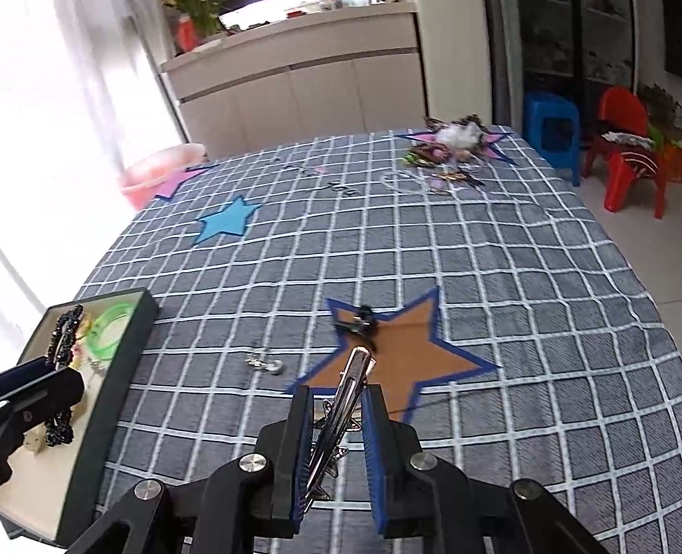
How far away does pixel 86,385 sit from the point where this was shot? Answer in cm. 29.1
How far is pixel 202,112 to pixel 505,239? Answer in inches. 63.5
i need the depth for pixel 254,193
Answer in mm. 552
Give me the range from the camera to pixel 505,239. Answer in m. 0.357
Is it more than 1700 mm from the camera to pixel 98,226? No.
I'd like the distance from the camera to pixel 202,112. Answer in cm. 147.5
